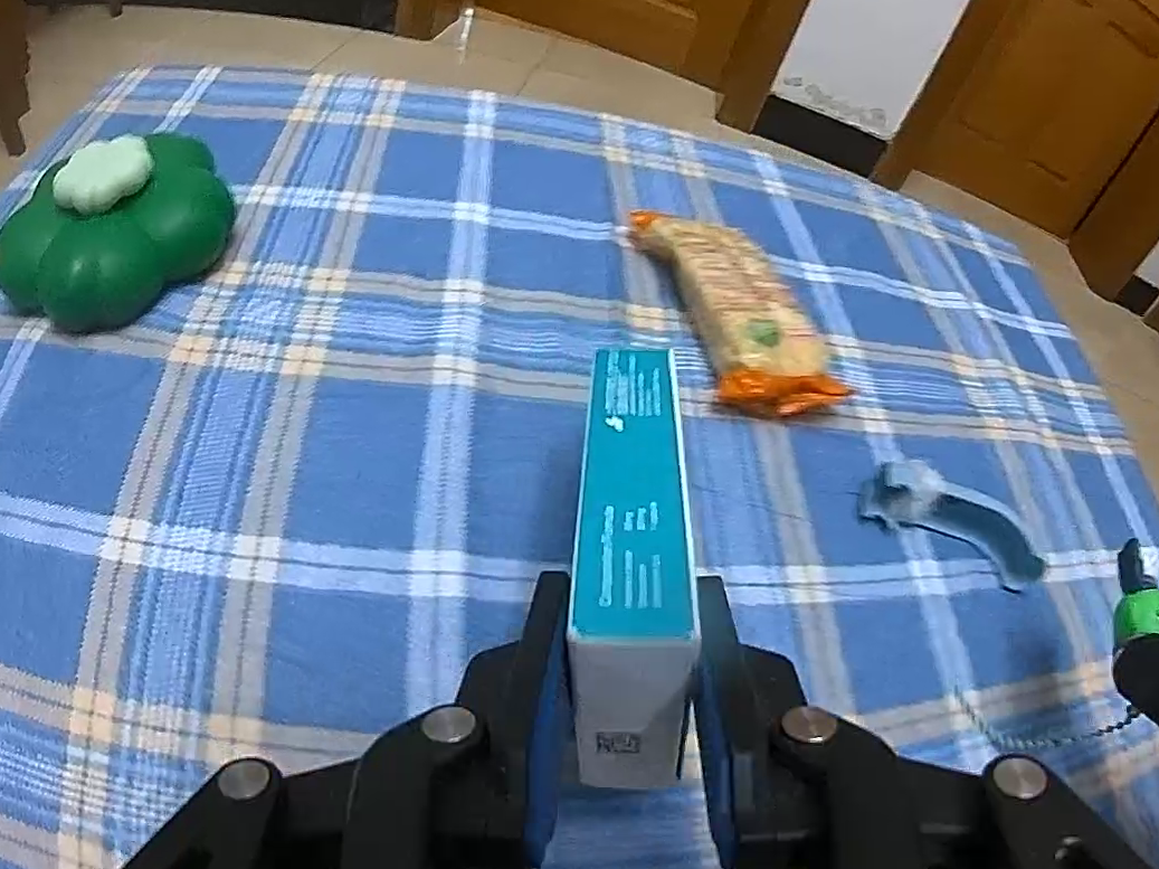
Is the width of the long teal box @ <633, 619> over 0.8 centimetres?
Yes.
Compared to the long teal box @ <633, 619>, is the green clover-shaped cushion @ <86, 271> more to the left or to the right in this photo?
left
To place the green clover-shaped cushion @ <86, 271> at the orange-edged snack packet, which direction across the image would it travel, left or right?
right
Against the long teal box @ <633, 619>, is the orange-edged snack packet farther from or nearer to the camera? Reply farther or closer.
farther
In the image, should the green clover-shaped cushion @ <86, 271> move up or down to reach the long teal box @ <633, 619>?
down
